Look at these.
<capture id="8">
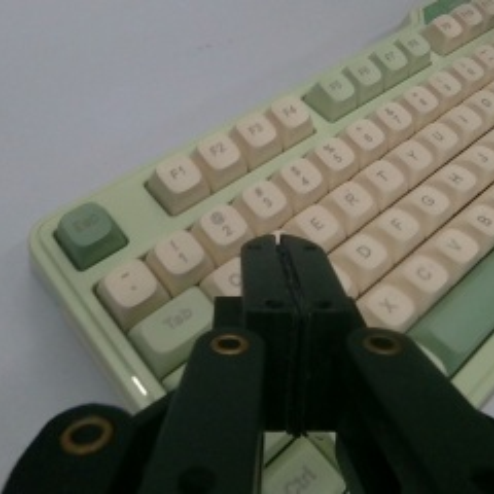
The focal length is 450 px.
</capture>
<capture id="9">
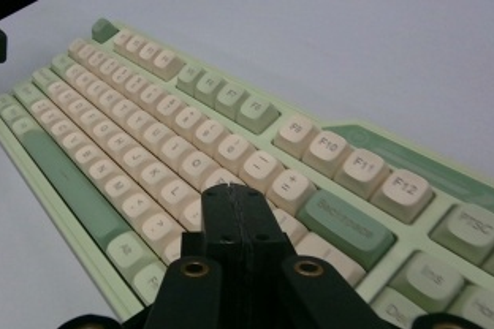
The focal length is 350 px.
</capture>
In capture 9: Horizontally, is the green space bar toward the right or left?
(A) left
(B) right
A
